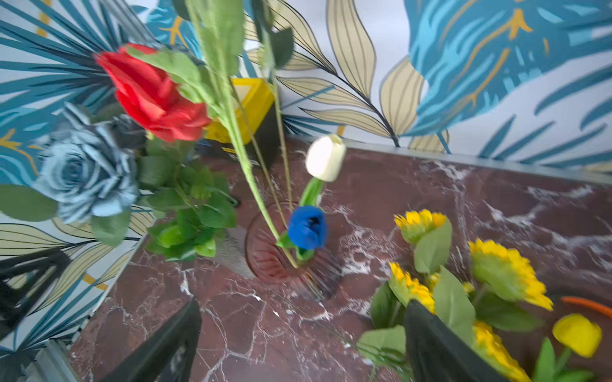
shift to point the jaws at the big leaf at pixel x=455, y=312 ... right 20.6 cm; down 17.9 cm
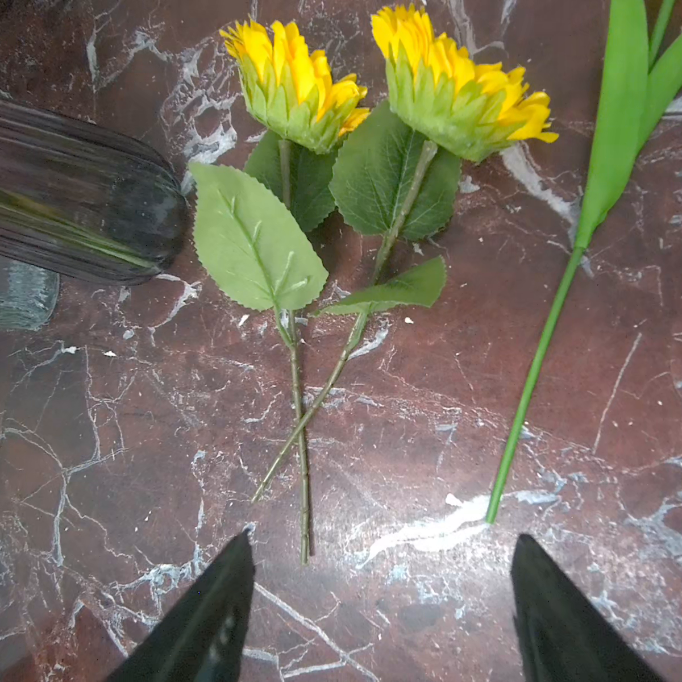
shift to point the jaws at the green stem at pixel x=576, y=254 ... right 9.9 cm; up 3.5 cm
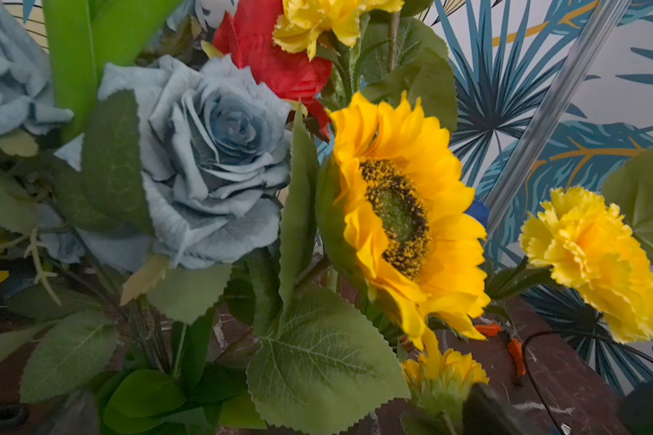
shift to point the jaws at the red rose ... right 1.0 cm; up 4.5 cm
